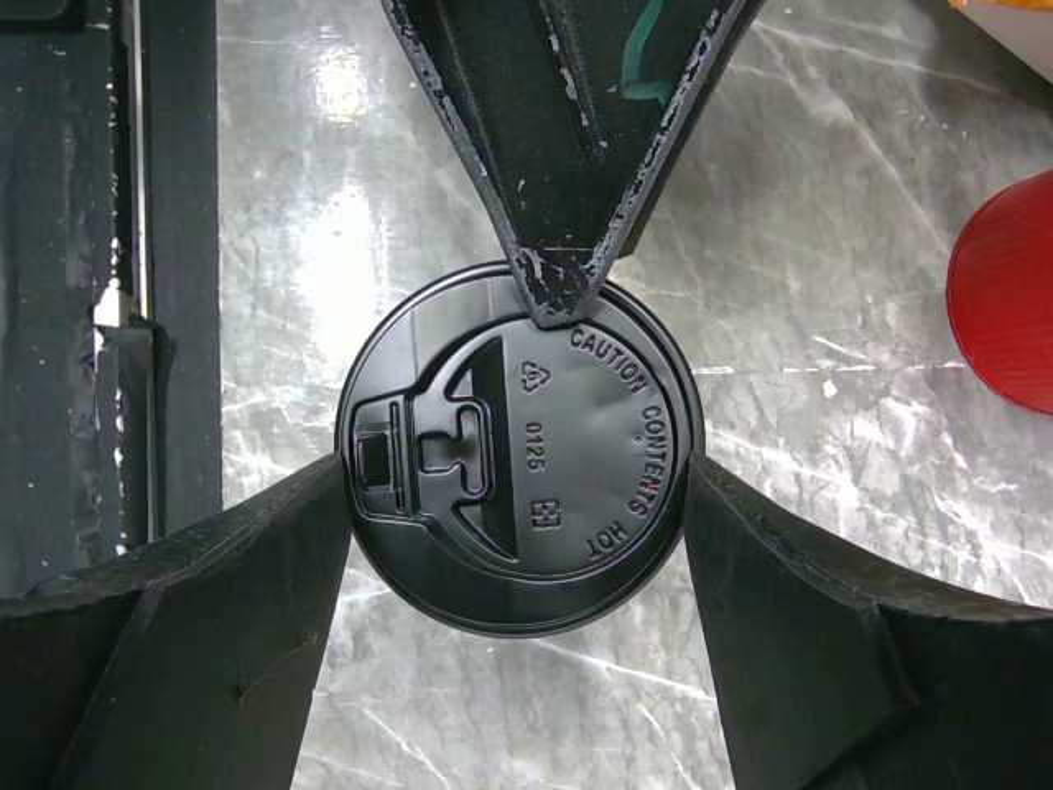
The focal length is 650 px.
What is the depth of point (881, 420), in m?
0.277
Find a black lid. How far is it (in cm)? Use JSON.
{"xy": [517, 453], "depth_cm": 14.4}
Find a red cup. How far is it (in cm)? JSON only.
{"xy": [999, 278], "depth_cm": 25.2}
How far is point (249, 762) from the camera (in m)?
0.076
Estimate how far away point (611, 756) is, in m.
0.268
